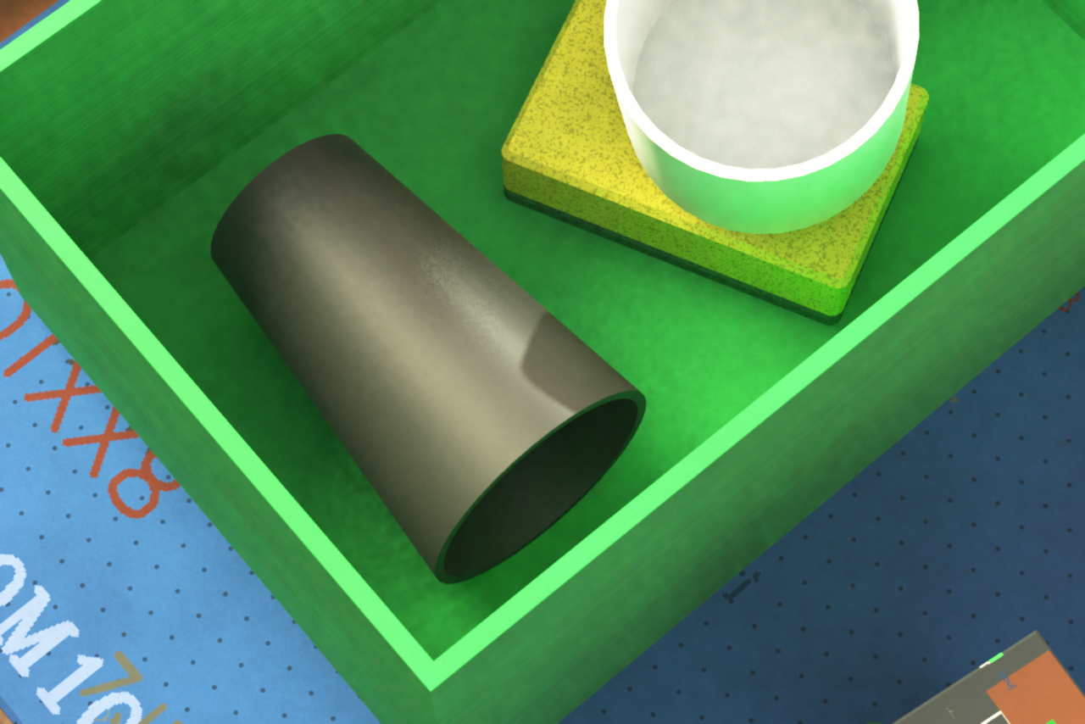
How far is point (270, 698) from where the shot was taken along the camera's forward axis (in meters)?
0.720

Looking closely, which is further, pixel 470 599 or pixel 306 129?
pixel 306 129

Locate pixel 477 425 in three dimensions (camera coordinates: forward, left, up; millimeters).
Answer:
(670, 17, -16)

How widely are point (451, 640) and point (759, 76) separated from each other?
0.180m

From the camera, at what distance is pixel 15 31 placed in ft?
2.629

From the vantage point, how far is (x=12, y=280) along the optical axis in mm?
769

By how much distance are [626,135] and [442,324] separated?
0.100m

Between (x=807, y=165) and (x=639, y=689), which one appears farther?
(x=639, y=689)

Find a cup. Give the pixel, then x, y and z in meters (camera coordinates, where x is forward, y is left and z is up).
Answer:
(423,356), at (0.680, 0.031, 0.001)

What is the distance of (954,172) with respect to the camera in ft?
2.544

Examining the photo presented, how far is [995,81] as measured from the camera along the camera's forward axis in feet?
2.582

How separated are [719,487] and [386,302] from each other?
4.22 inches

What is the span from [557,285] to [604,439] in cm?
5.9

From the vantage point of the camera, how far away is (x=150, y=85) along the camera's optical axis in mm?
716

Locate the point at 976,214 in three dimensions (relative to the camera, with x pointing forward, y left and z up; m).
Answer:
(0.770, -0.128, 0.043)

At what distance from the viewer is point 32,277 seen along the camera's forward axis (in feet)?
2.340

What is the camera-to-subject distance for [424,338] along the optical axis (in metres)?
0.681

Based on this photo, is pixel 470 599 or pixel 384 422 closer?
pixel 384 422
